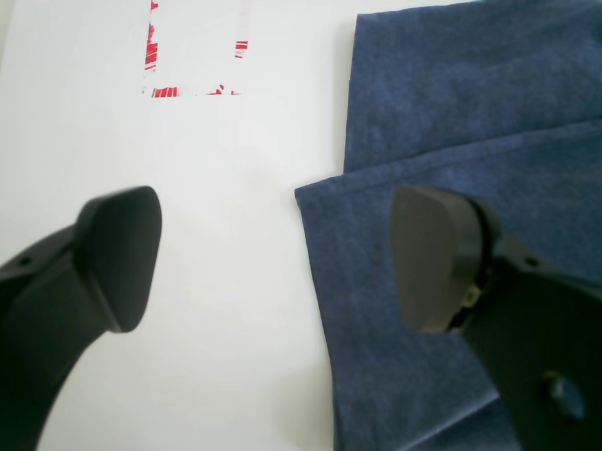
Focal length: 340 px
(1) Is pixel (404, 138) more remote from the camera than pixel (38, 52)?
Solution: No.
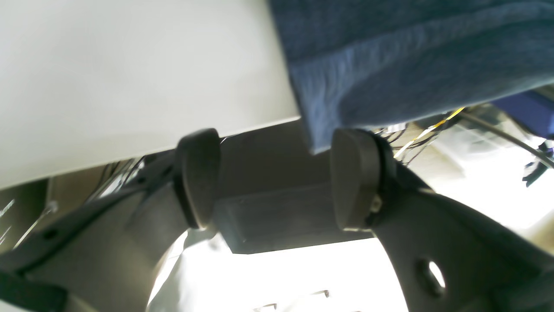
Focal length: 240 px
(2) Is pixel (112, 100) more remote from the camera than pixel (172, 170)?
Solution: Yes.
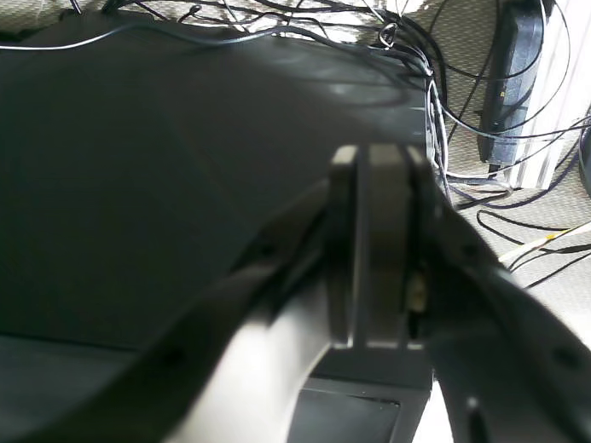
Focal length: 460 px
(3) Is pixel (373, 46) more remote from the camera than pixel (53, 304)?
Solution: Yes.
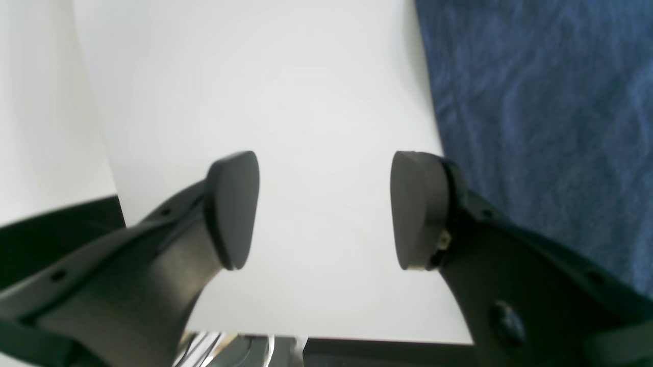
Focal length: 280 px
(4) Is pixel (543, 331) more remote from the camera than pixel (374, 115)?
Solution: No.
